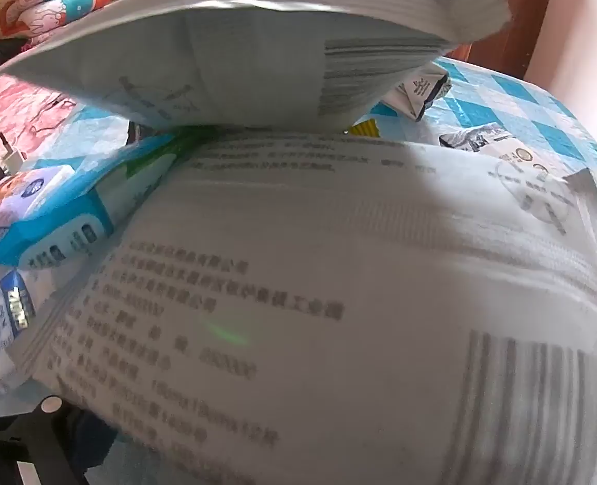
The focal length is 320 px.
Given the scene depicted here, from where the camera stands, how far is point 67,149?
7.77 inches

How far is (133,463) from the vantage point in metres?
0.089

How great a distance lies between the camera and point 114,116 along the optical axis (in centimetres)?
22.3

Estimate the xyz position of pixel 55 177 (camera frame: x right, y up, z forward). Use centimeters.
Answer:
(-14.2, 4.0, 14.4)

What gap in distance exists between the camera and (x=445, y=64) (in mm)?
318

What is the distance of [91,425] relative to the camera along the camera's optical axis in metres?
0.058

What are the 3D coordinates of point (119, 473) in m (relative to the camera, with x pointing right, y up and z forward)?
(-0.069, -0.092, 0.086)

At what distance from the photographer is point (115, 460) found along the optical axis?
0.290ft

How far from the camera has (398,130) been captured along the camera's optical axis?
0.711ft

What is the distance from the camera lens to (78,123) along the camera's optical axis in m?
0.220

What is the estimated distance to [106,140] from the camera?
20.2 cm
